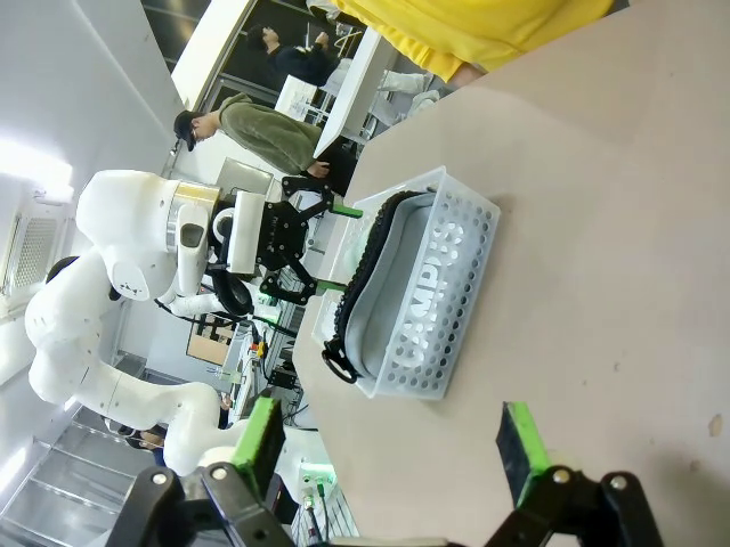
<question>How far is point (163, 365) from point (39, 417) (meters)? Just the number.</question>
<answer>1.61</answer>
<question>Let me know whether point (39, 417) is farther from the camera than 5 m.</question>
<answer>Nope</answer>
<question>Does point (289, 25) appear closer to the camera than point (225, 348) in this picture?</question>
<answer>Nope</answer>
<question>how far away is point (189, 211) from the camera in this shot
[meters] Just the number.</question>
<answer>0.41</answer>
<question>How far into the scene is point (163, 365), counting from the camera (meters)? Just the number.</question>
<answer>4.18</answer>
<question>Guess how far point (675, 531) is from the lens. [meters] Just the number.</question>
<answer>0.13</answer>
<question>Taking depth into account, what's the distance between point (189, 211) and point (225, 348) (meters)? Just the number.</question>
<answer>2.78</answer>
